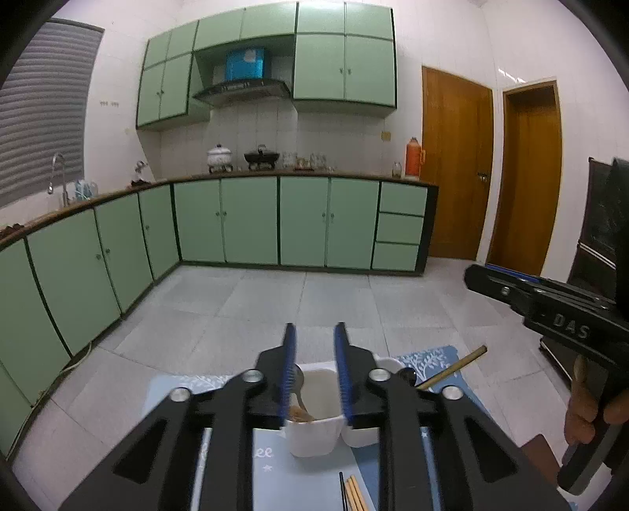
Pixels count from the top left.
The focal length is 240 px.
Locate the white plastic two-compartment utensil holder and estimate the distance from the camera (feet). x=315, y=436, 0.7 ft
